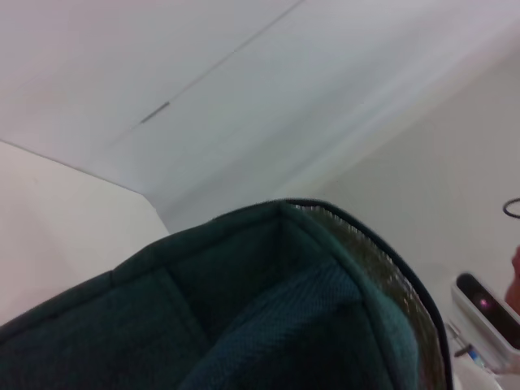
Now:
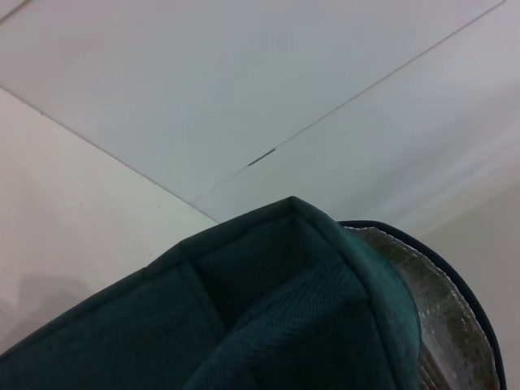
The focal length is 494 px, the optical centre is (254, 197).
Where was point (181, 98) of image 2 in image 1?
[40, 54]
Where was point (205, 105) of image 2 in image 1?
[73, 60]
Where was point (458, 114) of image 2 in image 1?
[362, 53]
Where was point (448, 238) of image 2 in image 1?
[364, 174]
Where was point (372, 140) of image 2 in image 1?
[276, 86]
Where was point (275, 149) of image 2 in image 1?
[169, 103]
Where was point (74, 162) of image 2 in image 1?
out of view
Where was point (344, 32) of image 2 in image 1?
out of view
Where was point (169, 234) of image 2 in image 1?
[51, 209]
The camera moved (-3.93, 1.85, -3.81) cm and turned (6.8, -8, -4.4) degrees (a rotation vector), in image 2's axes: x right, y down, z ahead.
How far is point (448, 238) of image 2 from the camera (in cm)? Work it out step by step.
Same point in image 1: (364, 174)
Lens distortion: small
With the camera's turn undone = (364, 174) rotated by (-6.8, 8, 4.4) degrees = (439, 245)
Shift in x = 439 − 448 = -9 px, too small to triangulate
Depth by eye ≈ 153.6 cm
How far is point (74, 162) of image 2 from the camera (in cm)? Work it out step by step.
Same point in image 1: out of view, so can't triangulate
Depth by eye ≈ 44.5 cm
